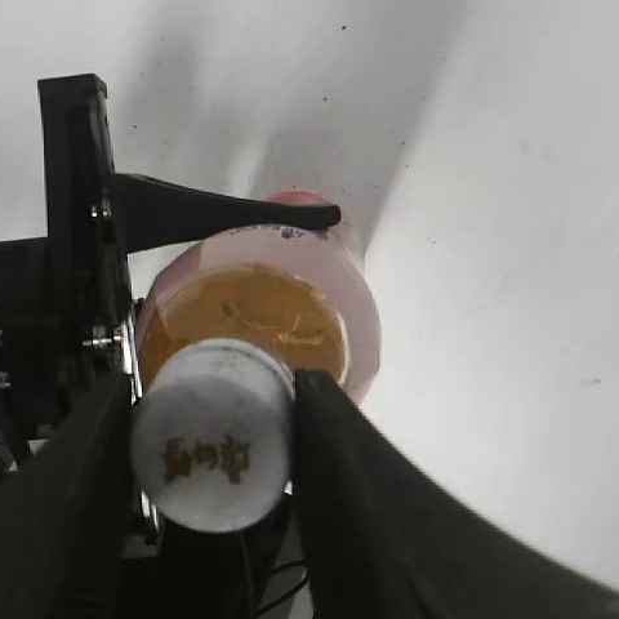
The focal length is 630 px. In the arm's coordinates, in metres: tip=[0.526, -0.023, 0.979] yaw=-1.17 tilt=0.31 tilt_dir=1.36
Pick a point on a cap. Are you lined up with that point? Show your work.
Cap: at (213, 445)
Going straight down, the gripper lands at: (216, 418)
Offset right in the image ≈ 0.004 m
Offset up in the image ≈ 0.006 m, after correcting for the viewing angle (in raw pixels, the point is below the landing spot)
Image right, in the arm's axes = (cos(yaw), sin(yaw)) = (cos(-1.17), sin(-1.17)) = (0.390, -0.921)
Image up, in the arm's axes = (-sin(yaw), cos(yaw)) = (0.921, 0.390)
Move = offset right × image right + offset up × image up = 0.004 × (0.390, -0.921) + 0.006 × (0.921, 0.390) = (0.007, -0.001) m
Target = tip + move = (0.526, -0.023) + (0.007, -0.001) = (0.533, -0.024) m
Distance to move = √(0.007² + (-0.001)²) = 0.007 m
Lined up (within 0.02 m)? 0.007 < 0.02, so yes
